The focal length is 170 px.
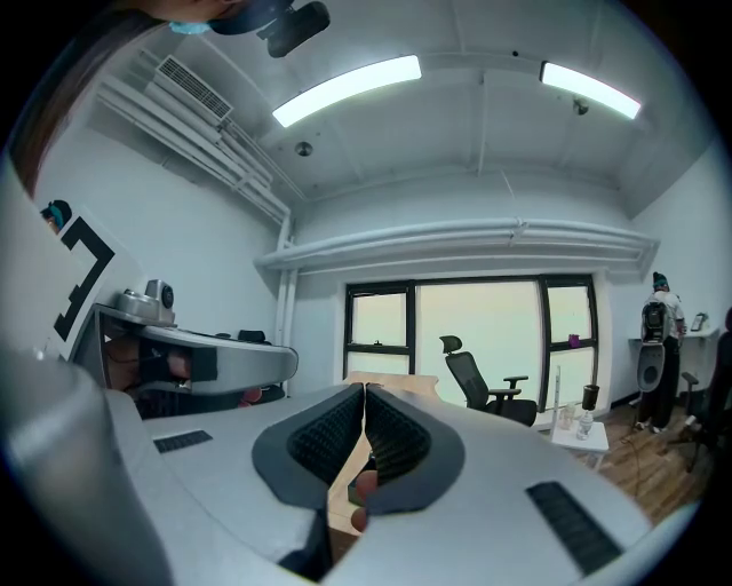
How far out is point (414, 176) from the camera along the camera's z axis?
194.2 centimetres

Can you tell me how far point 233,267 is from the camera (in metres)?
1.749

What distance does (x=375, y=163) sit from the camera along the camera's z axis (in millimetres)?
1936

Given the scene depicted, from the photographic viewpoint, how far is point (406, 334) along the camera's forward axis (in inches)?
81.79

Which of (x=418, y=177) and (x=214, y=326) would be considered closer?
(x=214, y=326)

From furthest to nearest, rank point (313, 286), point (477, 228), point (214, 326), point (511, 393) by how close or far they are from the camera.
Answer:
point (313, 286) > point (214, 326) > point (477, 228) > point (511, 393)

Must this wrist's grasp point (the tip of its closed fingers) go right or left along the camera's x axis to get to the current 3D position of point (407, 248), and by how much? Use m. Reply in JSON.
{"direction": "right", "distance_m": 0.425}

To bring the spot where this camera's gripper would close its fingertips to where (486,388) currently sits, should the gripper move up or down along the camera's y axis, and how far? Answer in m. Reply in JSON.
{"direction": "down", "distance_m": 0.885}

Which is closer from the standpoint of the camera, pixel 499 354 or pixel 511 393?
pixel 511 393

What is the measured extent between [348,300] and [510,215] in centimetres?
228.3

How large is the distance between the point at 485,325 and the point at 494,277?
2.006ft

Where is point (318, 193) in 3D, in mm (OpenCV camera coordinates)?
(-777, -1590, 2396)

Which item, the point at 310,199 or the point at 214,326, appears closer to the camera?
the point at 214,326

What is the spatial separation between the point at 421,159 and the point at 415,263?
140.6cm

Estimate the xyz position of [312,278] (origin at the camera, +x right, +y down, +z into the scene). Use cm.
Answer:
(-77.8, -23.6, 233.2)

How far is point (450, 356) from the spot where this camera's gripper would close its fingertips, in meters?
1.672

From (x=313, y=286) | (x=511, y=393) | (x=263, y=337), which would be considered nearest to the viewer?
(x=511, y=393)

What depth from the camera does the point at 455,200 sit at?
173.8 centimetres

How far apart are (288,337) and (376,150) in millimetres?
2645

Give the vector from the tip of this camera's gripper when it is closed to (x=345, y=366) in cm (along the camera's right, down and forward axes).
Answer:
(-29.7, 92.4, 212.6)

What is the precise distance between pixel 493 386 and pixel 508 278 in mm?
1328

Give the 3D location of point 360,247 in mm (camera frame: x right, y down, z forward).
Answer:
(-76, -497, 1742)

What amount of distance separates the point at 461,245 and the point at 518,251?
696 mm

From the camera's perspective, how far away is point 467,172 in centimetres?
173.9

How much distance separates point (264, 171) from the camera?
165.2 cm

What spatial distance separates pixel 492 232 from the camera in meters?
1.288

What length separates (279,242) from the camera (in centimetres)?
202.6
